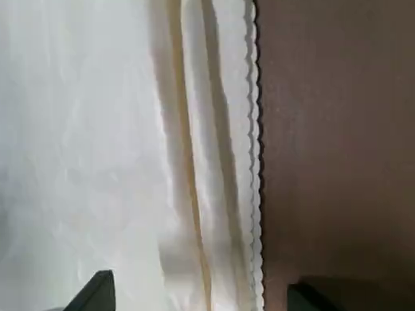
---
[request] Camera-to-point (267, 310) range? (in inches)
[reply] 5 in
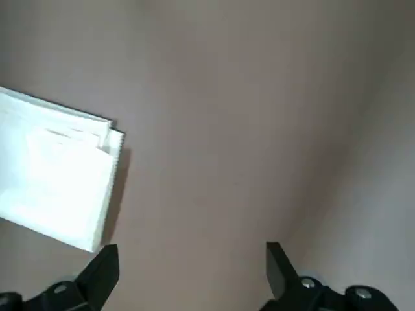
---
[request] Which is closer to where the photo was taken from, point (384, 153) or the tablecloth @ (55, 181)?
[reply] Point (384, 153)
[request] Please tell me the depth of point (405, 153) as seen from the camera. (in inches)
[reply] 15 in
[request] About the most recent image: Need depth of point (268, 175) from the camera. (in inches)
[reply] 17 in
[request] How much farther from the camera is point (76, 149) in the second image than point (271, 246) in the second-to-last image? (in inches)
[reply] 13 in
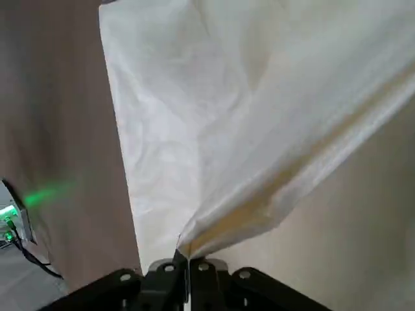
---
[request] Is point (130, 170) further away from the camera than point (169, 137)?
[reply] Yes
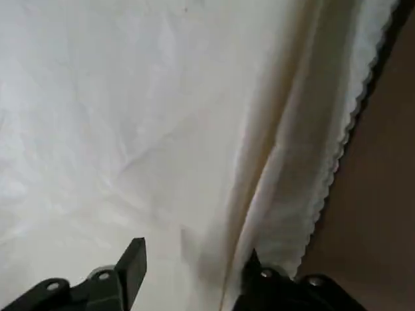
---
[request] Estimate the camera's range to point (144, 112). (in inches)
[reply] 7 in
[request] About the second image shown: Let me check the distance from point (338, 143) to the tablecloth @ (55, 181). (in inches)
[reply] 20 in
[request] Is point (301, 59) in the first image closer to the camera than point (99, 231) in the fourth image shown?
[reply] Yes
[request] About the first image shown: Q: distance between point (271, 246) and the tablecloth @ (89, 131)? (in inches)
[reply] 5 in
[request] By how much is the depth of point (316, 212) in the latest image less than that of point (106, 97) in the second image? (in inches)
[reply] 12 in
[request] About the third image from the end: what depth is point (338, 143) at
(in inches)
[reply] 16 in
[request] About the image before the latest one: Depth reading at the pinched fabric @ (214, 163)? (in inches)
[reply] 11 in
